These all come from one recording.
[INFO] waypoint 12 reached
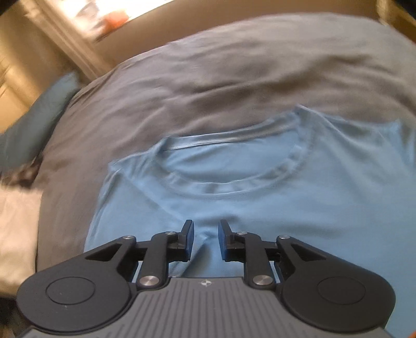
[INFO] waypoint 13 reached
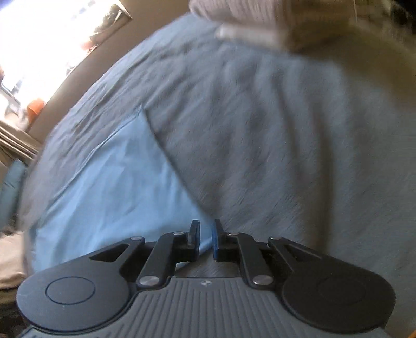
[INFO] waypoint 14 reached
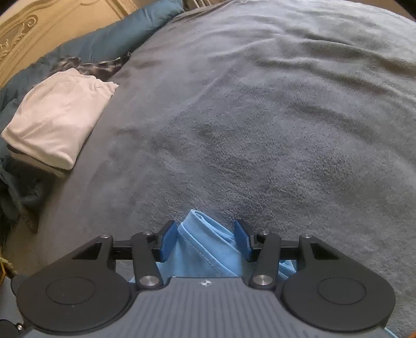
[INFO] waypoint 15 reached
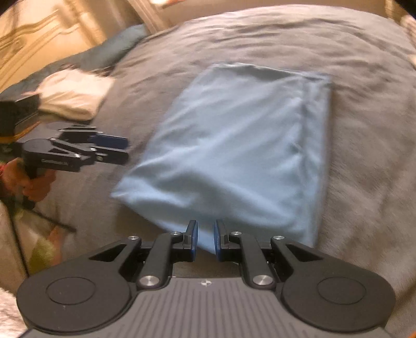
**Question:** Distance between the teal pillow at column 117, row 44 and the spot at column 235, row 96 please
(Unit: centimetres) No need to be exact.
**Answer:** Straight line: 107 centimetres.

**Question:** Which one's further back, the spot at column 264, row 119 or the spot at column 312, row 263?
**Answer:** The spot at column 264, row 119 is more distant.

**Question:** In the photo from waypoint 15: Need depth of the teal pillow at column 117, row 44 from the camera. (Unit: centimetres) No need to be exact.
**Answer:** Looks like 87 centimetres.

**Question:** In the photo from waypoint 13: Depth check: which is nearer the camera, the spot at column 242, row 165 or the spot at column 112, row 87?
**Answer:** That's the spot at column 242, row 165.

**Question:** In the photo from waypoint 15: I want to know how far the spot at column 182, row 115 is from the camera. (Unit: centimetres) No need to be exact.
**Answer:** It's 31 centimetres away.

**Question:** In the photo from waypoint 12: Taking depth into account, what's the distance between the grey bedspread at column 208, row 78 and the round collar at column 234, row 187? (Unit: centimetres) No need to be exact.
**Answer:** Somewhere around 24 centimetres.

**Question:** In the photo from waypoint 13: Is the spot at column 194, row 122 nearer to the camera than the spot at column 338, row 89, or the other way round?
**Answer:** The spot at column 338, row 89 is nearer the lens.

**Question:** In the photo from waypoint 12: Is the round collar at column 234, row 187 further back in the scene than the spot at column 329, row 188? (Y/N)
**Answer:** Y

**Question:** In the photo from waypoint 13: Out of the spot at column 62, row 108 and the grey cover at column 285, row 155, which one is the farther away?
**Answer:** The spot at column 62, row 108 is the more distant one.

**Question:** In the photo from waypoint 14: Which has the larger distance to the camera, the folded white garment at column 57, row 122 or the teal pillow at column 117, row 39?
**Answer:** That's the teal pillow.

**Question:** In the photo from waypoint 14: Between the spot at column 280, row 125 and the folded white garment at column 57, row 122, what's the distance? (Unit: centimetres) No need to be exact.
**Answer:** Looks like 47 centimetres.

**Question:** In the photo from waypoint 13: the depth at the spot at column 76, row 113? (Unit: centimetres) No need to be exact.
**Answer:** Maybe 66 centimetres.

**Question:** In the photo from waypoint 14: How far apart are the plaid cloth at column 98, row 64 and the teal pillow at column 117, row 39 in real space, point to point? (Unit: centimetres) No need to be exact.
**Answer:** roughly 18 centimetres

